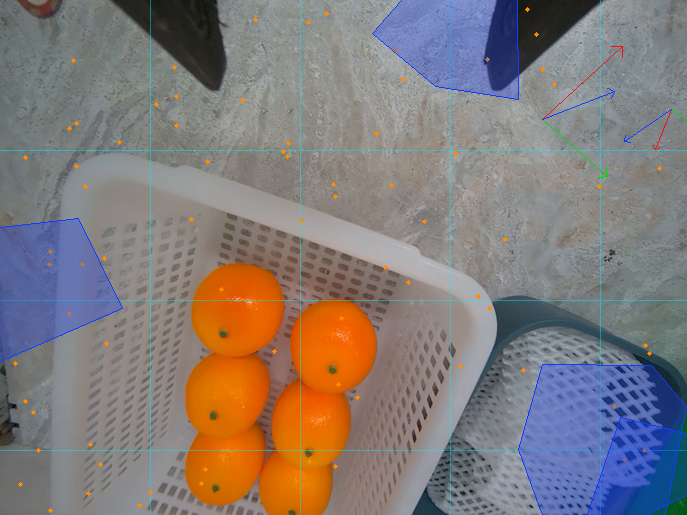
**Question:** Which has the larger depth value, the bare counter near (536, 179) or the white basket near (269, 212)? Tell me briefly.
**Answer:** the bare counter

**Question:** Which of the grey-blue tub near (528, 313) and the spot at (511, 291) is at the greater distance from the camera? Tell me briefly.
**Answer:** I'd go with the spot at (511, 291).

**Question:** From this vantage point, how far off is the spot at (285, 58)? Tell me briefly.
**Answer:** Somewhere near 23.5cm.

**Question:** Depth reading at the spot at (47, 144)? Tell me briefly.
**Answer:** About 28.2cm from the camera.

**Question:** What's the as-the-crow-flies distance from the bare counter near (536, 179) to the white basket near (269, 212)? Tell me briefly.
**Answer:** About 22.7cm.

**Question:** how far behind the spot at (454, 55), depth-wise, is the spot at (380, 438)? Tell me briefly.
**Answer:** It's 5.0cm farther away.

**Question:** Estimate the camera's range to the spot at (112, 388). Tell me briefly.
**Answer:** About 25.4cm.

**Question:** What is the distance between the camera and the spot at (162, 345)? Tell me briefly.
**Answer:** It's 28.7cm away.

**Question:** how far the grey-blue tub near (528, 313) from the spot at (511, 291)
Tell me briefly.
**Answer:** I get 4.7cm.

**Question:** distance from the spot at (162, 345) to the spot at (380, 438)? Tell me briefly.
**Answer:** About 21.8cm, straight-line.

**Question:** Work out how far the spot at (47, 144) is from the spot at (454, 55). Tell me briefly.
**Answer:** Approximately 37.1cm.

